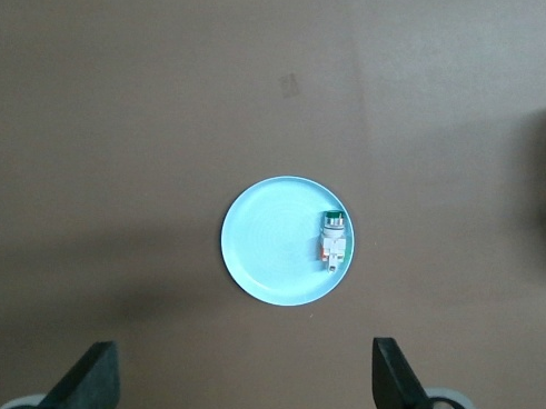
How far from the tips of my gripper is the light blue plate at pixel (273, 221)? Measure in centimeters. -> 44.6
